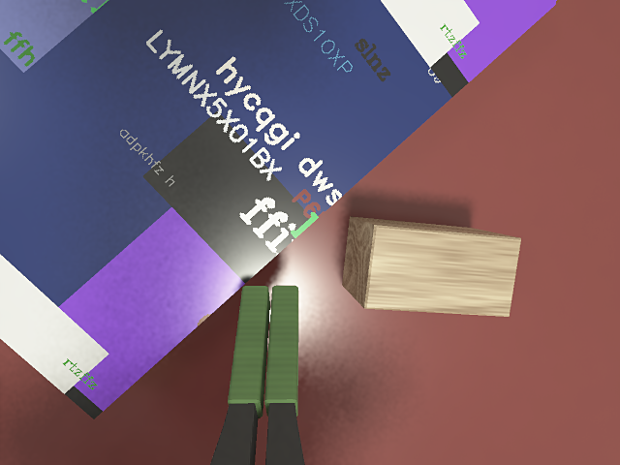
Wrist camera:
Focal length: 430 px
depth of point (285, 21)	0.112 metres.
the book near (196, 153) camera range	0.113 metres.
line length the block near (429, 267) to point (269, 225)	0.046 metres.
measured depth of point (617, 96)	0.152 metres.
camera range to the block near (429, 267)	0.119 metres.
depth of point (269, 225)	0.118 metres.
